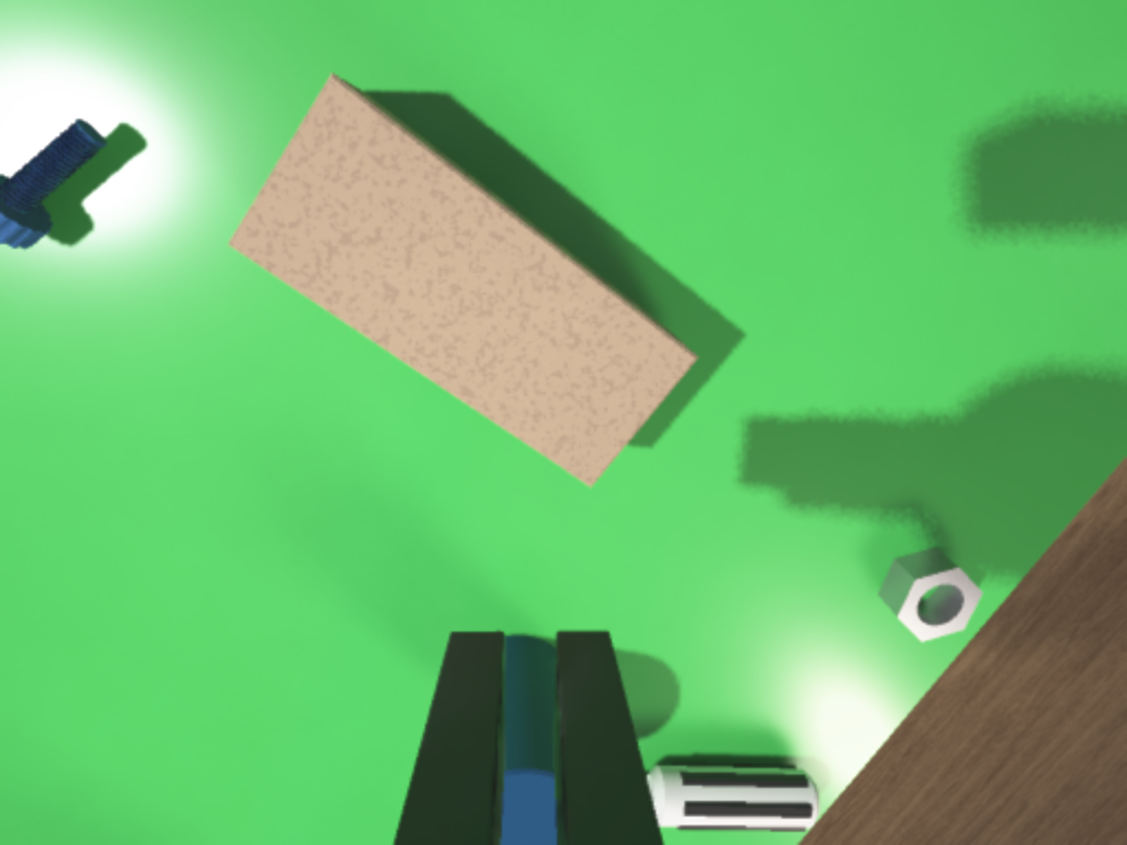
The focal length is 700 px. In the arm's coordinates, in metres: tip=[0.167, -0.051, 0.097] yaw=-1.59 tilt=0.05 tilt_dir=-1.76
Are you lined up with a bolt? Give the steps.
Bolt: pixel (40, 179)
Where the gripper would land: (512, 421)
Gap right in the picture ≈ -0.113 m
Gap up in the picture ≈ 0.067 m
Picture right, in the arm's axes = (cos(yaw), sin(yaw)) = (cos(-1.59), sin(-1.59)) = (-0.019, -1.000)
Picture up, in the arm's axes = (-sin(yaw), cos(yaw)) = (1.000, -0.019)
Move = gap right * picture right + gap up * picture up = -0.113 * (-0.019, -1.000) + 0.067 * (1.000, -0.019) = (0.069, 0.112) m
Target = tip + move = (0.167, -0.051) + (0.069, 0.112) = (0.236, 0.061) m
Length of the move = sqrt(0.069^2 + 0.112^2) = 0.132 m
Lined up (within 0.02 m)? 0.132 >= 0.02, so no
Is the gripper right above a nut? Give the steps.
Nut: pixel (941, 604)
Where the gripper would land: (512, 421)
Gap right in the picture ≈ 0.149 m
Gap up in the picture ≈ -0.067 m
Picture right, in the arm's axes = (cos(yaw), sin(yaw)) = (cos(-1.59), sin(-1.59)) = (-0.019, -1.000)
Picture up, in the arm's axes = (-sin(yaw), cos(yaw)) = (1.000, -0.019)
Move = gap right * picture right + gap up * picture up = 0.149 * (-0.019, -1.000) + (-0.067) * (1.000, -0.019) = (-0.070, -0.148) m
Target = tip + move = (0.167, -0.051) + (-0.070, -0.148) = (0.097, -0.199) m
Length of the move = sqrt((-0.070)^2 + (-0.148)^2) = 0.164 m
Lined up (within 0.02 m)? 0.164 >= 0.02, so no
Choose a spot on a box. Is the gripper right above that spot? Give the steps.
Box: pixel (458, 284)
Where the gripper would land: (512, 421)
Gap right in the picture ≈ -0.013 m
Gap up in the picture ≈ 0.046 m
Picture right, in the arm's axes = (cos(yaw), sin(yaw)) = (cos(-1.59), sin(-1.59)) = (-0.019, -1.000)
Picture up, in the arm's axes = (-sin(yaw), cos(yaw)) = (1.000, -0.019)
Move = gap right * picture right + gap up * picture up = -0.013 * (-0.019, -1.000) + 0.046 * (1.000, -0.019) = (0.046, 0.012) m
Target = tip + move = (0.167, -0.051) + (0.046, 0.012) = (0.213, -0.039) m
Length of the move = sqrt(0.046^2 + 0.012^2) = 0.048 m
Lined up (within 0.02 m)? 0.048 >= 0.02, so no
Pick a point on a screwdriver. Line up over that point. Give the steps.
Screwdriver: pixel (734, 797)
Where the gripper would land: (512, 421)
Gap right in the picture ≈ 0.079 m
Gap up in the picture ≈ -0.138 m
Picture right, in the arm's axes = (cos(yaw), sin(yaw)) = (cos(-1.59), sin(-1.59)) = (-0.019, -1.000)
Picture up, in the arm's axes = (-sin(yaw), cos(yaw)) = (1.000, -0.019)
Move = gap right * picture right + gap up * picture up = 0.079 * (-0.019, -1.000) + (-0.138) * (1.000, -0.019) = (-0.140, -0.076) m
Target = tip + move = (0.167, -0.051) + (-0.140, -0.076) = (0.027, -0.127) m
Length of the move = sqrt((-0.140)^2 + (-0.076)^2) = 0.159 m
Already lined up (within 0.02 m)? 0.159 >= 0.02, so no
